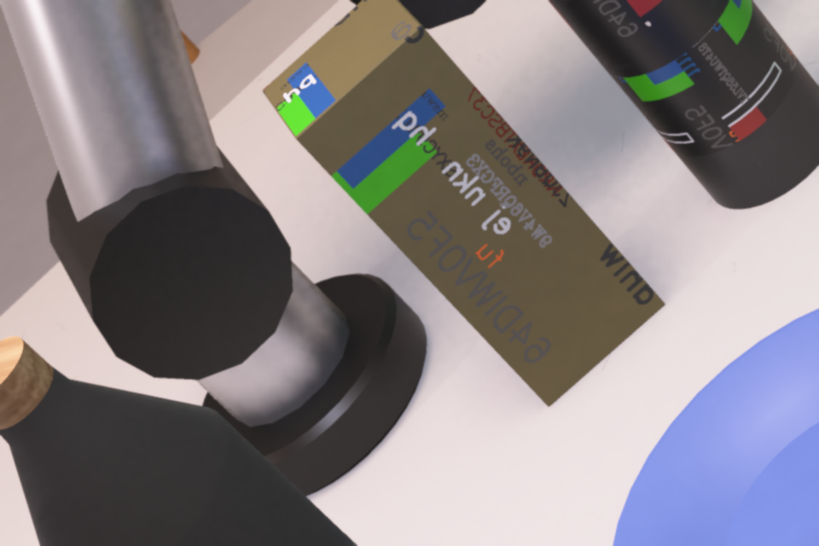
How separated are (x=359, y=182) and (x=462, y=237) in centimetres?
6.0

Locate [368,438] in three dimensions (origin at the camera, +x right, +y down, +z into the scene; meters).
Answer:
(-0.022, 0.086, 1.257)

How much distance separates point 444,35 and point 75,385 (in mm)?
711

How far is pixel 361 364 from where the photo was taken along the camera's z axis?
126.0 centimetres

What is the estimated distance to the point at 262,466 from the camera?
2.935 ft

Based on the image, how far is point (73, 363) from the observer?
156.0cm

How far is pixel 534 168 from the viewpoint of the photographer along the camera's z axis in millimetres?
1134

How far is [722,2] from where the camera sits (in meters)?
1.139

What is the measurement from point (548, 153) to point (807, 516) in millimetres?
393

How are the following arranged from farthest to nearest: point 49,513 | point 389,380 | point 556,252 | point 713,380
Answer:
point 389,380 → point 556,252 → point 713,380 → point 49,513

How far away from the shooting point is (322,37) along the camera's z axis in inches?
45.16

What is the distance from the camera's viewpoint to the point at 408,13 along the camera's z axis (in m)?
1.106

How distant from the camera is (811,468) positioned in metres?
1.029

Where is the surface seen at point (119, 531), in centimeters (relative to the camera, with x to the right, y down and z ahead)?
(-10.3, 9.2, 85.7)

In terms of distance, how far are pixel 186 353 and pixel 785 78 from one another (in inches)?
12.90

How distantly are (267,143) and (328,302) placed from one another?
325 millimetres

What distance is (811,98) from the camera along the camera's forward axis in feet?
3.872

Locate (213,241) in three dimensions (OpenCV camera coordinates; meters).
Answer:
(-0.097, -0.015, 1.201)

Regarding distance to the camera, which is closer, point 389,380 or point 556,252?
point 556,252

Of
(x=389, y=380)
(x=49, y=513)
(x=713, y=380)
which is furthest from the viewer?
(x=389, y=380)

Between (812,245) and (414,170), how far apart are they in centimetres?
19.3

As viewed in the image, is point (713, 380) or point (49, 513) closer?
point (49, 513)
